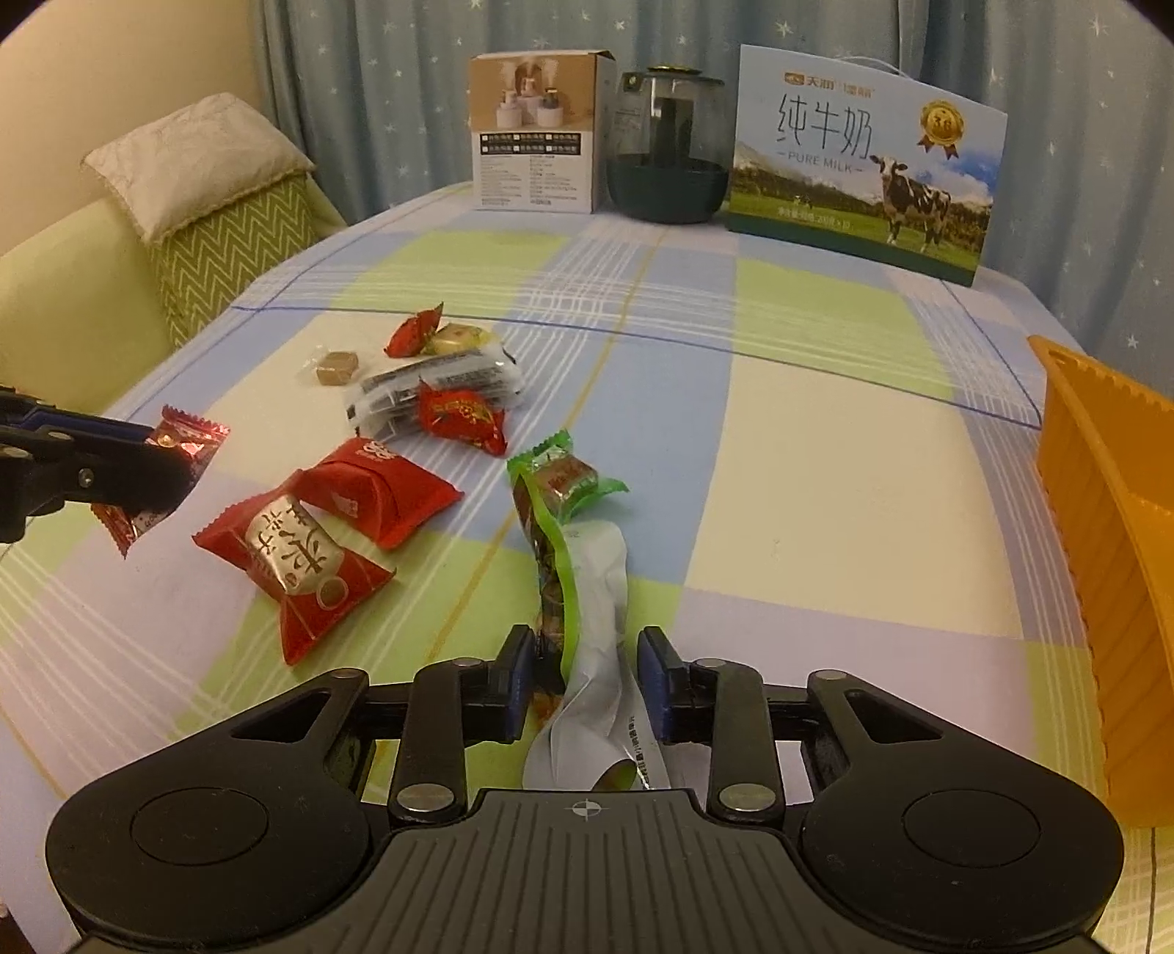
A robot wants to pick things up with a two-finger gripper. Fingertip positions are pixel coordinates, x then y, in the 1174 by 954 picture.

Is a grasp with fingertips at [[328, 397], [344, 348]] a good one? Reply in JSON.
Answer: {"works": true}

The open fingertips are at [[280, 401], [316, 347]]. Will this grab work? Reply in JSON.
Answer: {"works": false, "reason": "misses"}

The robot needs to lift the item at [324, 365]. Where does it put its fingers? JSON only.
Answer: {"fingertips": [[291, 374], [391, 368]]}

